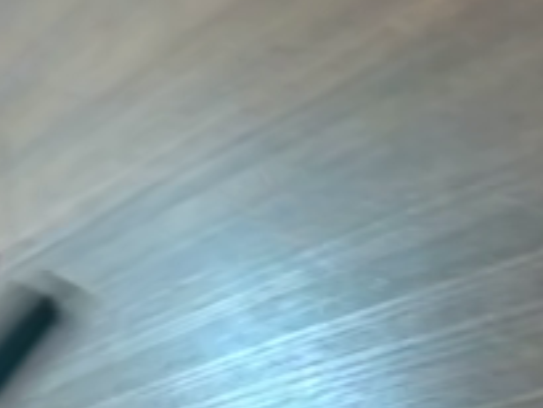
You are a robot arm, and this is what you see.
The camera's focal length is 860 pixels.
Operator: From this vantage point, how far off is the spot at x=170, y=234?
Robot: That's 13.3 in.
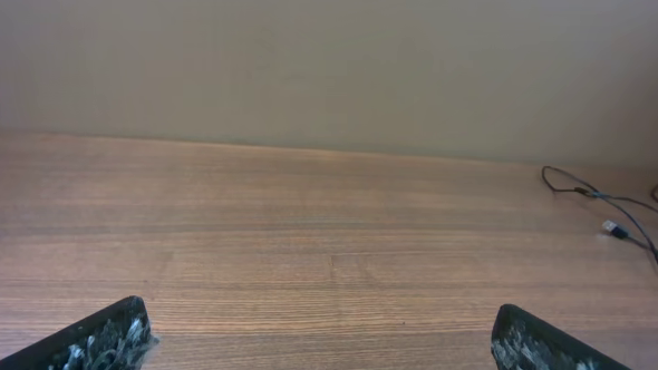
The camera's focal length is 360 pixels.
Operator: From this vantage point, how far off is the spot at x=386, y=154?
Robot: That's 25.5 in.
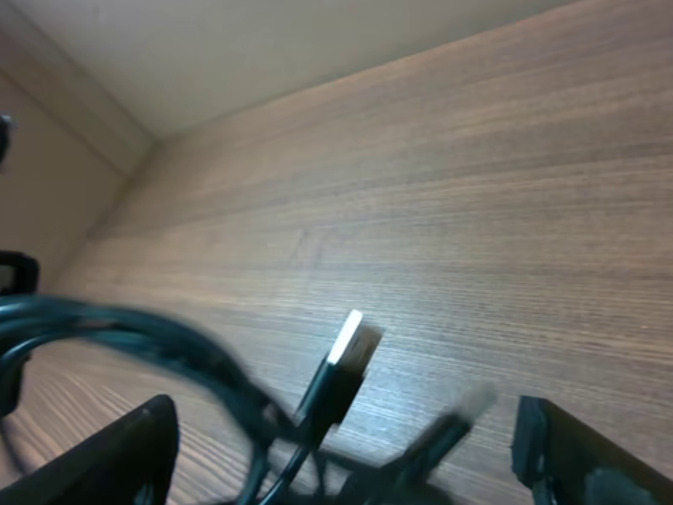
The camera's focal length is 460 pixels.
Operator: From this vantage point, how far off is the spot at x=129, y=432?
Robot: That's 3.0 in.
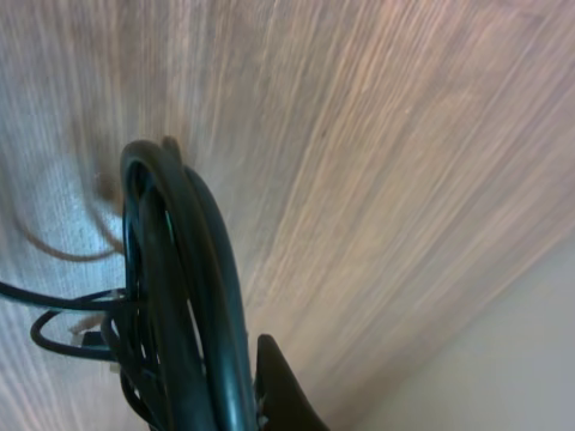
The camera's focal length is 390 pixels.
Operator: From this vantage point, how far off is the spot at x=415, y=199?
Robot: That's 9.9 in.
